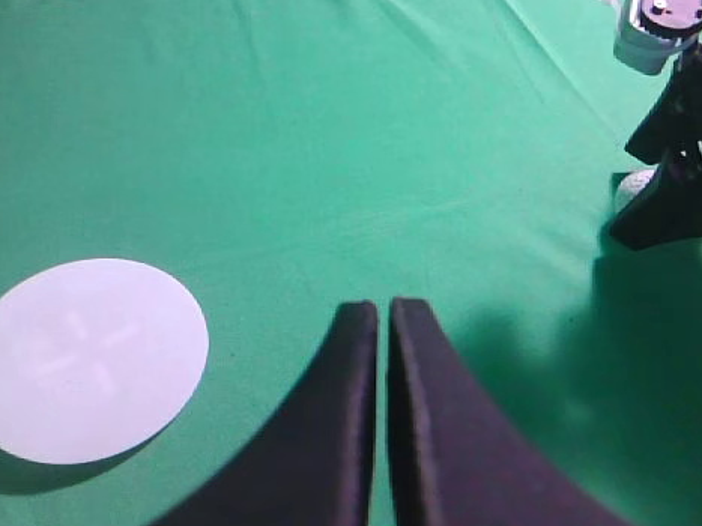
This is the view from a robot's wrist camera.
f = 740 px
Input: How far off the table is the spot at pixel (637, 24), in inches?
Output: It's 6.0 in up.
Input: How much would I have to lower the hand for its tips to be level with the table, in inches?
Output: I'd estimate 9.3 in.
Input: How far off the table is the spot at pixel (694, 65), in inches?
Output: Its height is 5.2 in.
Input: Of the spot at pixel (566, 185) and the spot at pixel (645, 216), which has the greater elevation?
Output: The spot at pixel (645, 216) is higher.
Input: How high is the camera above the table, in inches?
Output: The camera is at 13.5 in.
